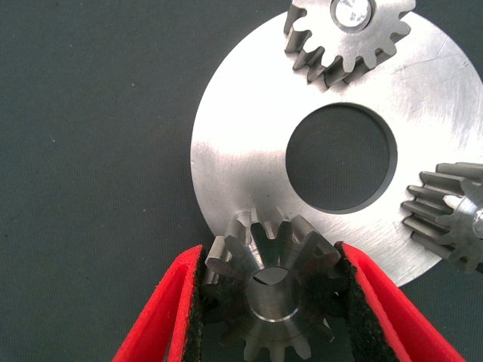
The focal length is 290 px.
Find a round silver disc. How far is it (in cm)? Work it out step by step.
Pixel: (241, 151)
Endpoints: (204, 93), (454, 161)
Size in pixels = sqrt((454 - 204)^2 + (161 - 93)^2) = 259 px
Real size ≈ 11.6 cm
Distance from the camera = focal length * real size / size in pixels = 290 * 11.6 / 259 = 13.0 cm
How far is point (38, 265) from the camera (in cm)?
14.7
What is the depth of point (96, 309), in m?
0.151
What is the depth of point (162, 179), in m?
0.140
